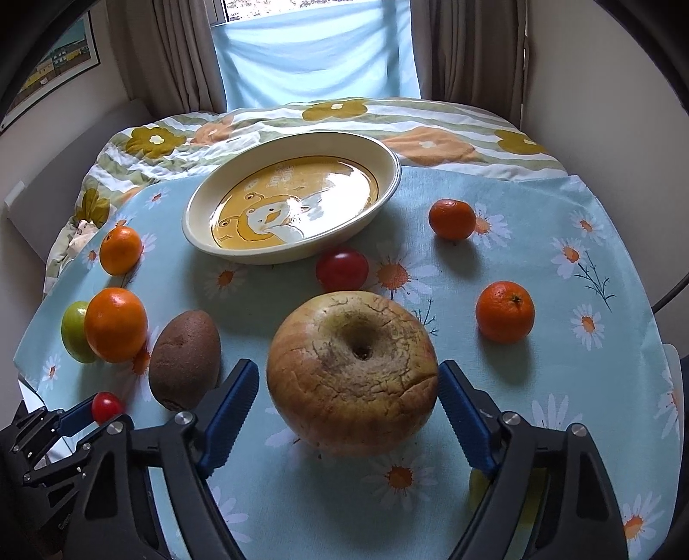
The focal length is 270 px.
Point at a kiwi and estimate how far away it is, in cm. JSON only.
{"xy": [185, 358], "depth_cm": 12.2}
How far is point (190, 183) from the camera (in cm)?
31.1
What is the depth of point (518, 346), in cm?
13.9
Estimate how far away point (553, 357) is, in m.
0.130
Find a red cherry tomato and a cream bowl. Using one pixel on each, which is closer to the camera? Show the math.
Red cherry tomato: at (340, 269), depth ≈ 15.8 cm
Cream bowl: at (371, 154), depth ≈ 23.4 cm
Depths: 15.8 < 23.4
Answer: red cherry tomato
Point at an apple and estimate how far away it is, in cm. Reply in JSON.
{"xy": [352, 366], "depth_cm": 8.7}
